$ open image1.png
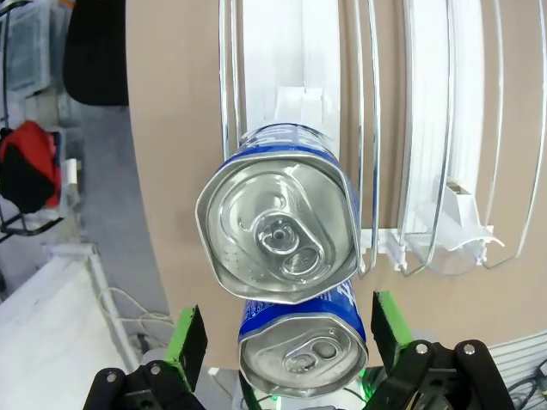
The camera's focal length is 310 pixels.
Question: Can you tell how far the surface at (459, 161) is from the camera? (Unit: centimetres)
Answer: 21.1

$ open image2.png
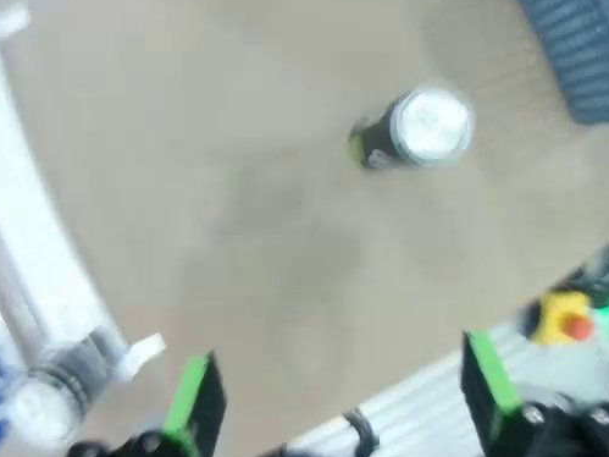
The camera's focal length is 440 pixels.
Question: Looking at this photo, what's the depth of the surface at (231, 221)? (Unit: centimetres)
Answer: 39.9

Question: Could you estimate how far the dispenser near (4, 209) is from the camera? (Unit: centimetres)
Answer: 35.9

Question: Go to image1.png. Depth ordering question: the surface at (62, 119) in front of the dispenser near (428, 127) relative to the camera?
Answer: No

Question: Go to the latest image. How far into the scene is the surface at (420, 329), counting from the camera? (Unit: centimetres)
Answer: 43.6

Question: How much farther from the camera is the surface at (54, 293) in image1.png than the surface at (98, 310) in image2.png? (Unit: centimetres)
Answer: 71.1

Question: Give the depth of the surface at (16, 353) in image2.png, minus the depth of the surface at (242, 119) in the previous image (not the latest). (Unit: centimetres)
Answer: 15.3

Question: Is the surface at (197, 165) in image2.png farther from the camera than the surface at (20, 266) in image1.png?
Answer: No

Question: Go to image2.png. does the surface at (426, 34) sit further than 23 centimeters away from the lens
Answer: Yes

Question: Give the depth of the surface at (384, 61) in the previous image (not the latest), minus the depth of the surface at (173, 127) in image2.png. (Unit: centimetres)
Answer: -19.0

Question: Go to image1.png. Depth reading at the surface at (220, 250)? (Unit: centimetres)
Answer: 9.6

